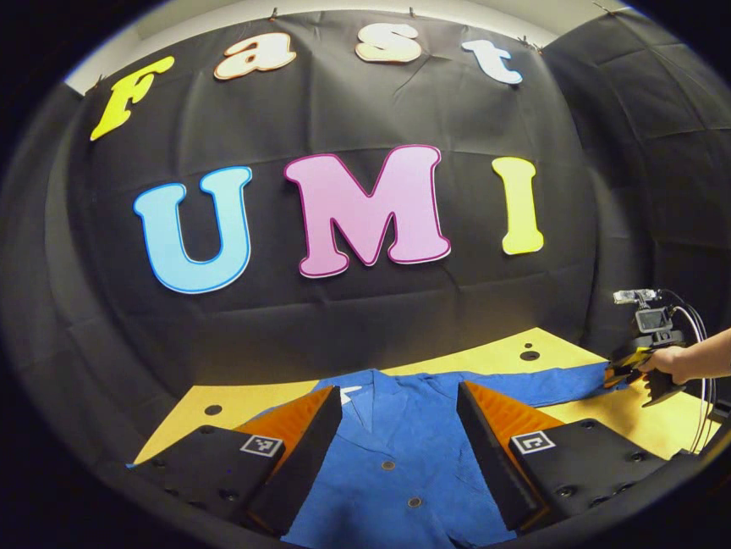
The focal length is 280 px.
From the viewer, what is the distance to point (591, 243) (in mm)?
777

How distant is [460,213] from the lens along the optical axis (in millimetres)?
652

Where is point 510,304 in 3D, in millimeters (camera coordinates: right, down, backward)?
(452, 109, -756)

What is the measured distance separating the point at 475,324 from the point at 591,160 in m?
0.824

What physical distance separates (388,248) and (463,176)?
29.5cm

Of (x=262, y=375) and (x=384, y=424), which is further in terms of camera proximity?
(x=262, y=375)

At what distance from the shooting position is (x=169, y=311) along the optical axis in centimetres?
58.6

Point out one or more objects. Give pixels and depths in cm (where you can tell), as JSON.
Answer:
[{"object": "yellow table", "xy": [640, 426]}, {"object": "blue jacket", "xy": [403, 477], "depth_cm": 32.1}]

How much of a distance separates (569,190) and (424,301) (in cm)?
69.1

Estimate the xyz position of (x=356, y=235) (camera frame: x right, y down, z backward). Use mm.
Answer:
(-22, -102, -625)

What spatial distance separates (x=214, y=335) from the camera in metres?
0.629

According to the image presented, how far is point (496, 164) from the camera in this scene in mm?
628

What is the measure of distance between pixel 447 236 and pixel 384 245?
0.165 meters

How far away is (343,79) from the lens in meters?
0.538

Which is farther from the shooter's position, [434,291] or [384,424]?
[434,291]

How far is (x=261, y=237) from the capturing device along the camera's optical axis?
60.2 centimetres

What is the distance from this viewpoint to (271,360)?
2.214 feet
